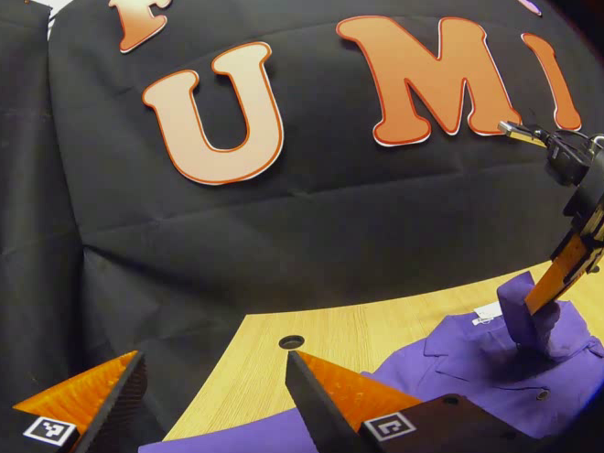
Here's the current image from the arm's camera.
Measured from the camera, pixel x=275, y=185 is 665 mm away.
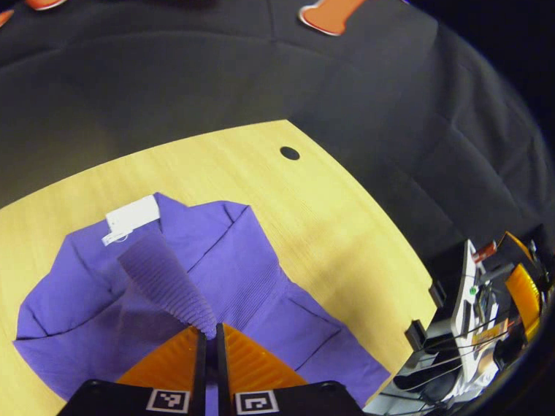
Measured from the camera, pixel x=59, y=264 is 218 mm away.
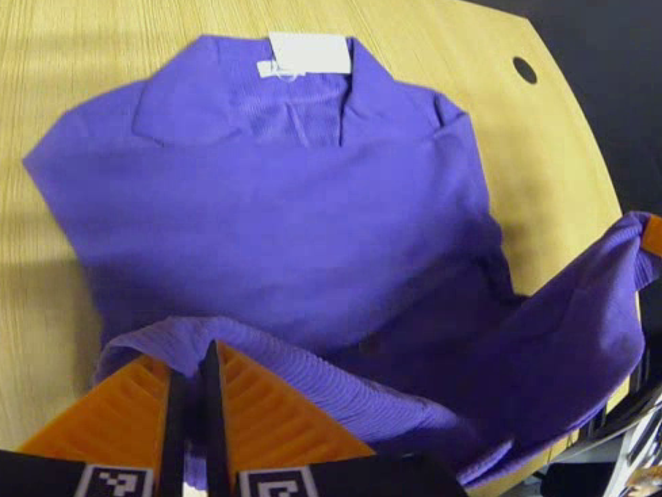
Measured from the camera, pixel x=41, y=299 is 267 mm away.
